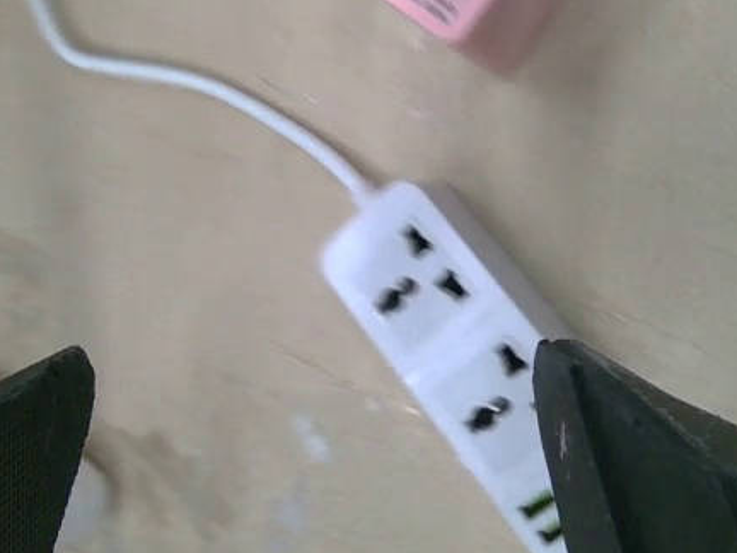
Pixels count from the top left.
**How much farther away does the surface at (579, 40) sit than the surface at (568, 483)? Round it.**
My estimate is 12 cm.

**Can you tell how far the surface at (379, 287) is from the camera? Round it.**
25 cm, roughly.

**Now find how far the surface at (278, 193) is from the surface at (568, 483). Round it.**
That's roughly 20 cm.

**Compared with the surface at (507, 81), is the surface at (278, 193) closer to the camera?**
Nope.

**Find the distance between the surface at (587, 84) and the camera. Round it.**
It's roughly 25 cm from the lens.

